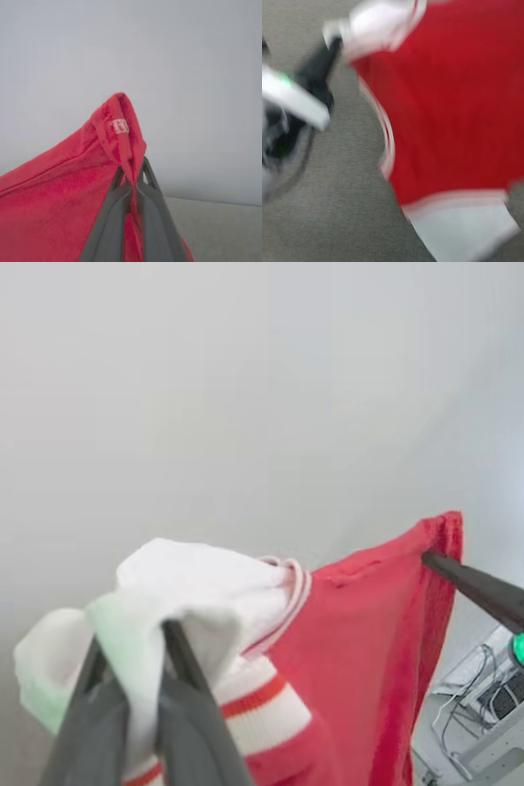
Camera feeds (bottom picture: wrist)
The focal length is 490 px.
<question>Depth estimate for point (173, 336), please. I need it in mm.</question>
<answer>438 millimetres</answer>
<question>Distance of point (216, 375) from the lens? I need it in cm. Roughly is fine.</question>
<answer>49 centimetres</answer>
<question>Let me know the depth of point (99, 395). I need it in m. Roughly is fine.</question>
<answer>0.43 metres</answer>
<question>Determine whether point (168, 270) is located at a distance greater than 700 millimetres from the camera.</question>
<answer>no</answer>
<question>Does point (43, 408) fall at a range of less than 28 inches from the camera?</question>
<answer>yes</answer>
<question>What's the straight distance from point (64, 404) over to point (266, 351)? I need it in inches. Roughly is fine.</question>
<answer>8 inches</answer>
